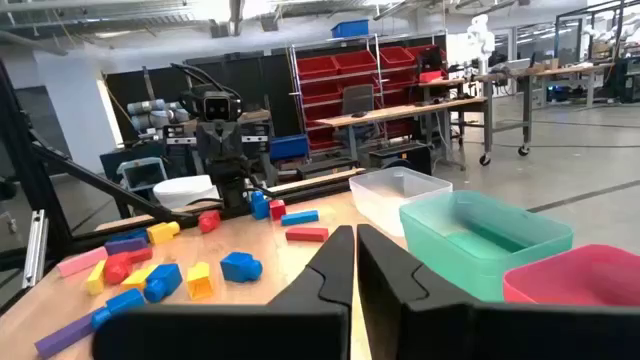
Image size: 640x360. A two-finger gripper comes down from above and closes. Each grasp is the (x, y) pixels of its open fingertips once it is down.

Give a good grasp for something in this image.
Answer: [[186, 301], [212, 271]]

